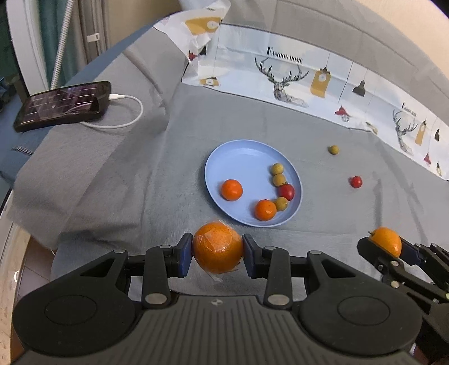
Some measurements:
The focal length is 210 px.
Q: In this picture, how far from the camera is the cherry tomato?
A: 39 cm
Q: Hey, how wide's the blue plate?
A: 20 cm
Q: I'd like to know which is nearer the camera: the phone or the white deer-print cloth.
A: the phone
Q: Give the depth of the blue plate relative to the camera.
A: 43 cm
